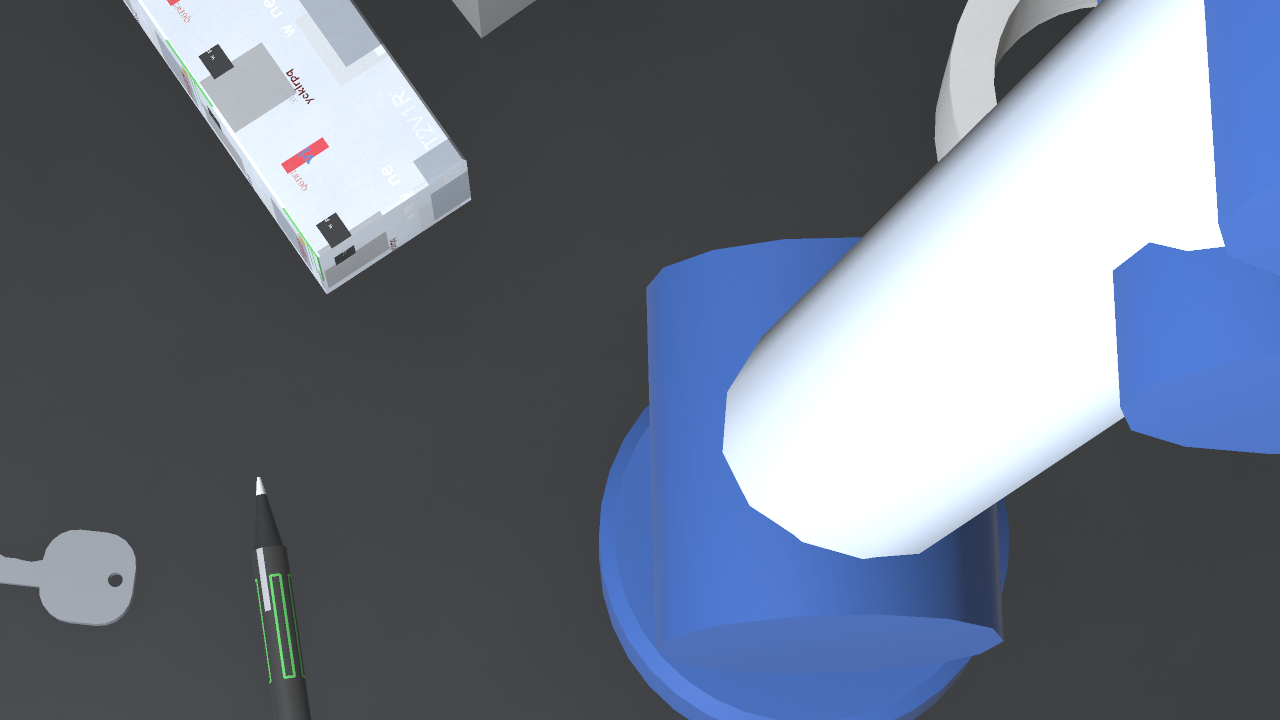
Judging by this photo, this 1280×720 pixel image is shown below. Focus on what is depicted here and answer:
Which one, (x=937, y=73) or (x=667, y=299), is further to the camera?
(x=937, y=73)

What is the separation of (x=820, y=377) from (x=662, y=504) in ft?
0.355

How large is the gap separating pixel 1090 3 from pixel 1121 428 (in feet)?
0.401

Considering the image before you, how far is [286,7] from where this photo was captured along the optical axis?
1.029 metres

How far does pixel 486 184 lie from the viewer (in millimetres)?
1058

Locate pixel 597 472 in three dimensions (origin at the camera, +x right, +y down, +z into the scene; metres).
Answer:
(-0.012, 0.031, 1.038)

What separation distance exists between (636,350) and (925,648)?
6.58 inches

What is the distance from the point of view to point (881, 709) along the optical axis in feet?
3.242

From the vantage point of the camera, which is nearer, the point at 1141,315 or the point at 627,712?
the point at 1141,315

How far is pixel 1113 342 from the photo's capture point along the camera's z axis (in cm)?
68.7

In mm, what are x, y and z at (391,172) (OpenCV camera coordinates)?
(-67, -50, 1018)

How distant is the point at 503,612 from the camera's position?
3.375ft

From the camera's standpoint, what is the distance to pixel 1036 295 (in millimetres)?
689

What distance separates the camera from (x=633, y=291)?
1.051m

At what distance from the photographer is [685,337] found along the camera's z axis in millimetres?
899

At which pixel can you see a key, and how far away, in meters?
[79, 577], 1.027 meters

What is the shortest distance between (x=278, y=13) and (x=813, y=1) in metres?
0.153

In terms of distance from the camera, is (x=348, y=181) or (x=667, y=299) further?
(x=348, y=181)
